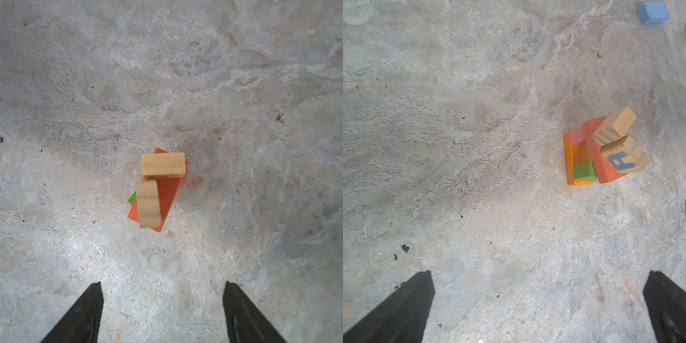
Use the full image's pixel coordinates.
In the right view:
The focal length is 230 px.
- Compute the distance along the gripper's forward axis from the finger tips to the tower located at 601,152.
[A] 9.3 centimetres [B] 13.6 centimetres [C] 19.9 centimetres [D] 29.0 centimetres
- B
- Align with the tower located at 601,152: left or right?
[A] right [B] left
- A
